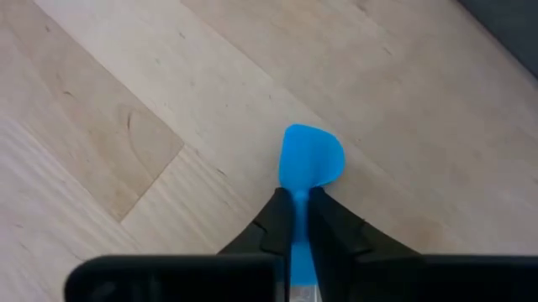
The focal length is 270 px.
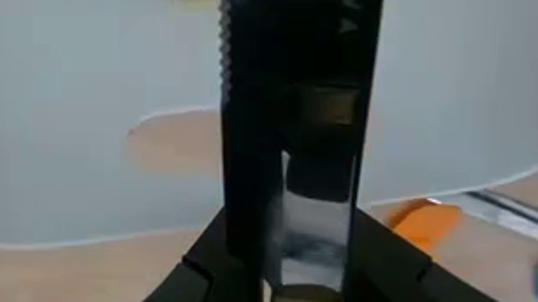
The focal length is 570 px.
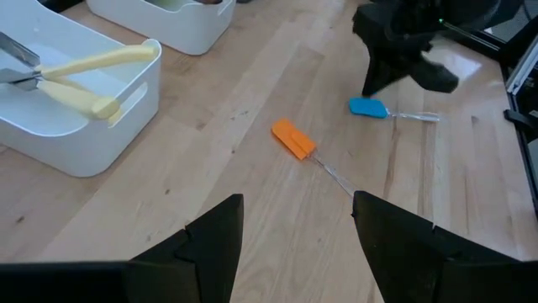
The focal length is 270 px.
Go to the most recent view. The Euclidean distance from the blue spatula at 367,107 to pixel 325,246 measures 8.8 in.
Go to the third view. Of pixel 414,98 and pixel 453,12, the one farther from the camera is pixel 414,98.
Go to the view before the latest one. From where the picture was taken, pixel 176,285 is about 2.8 in away.
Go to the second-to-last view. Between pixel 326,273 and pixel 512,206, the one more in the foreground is pixel 326,273.
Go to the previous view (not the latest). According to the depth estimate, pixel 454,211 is 11.8 in from the camera.
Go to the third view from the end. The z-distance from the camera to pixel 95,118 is 3.1 in.
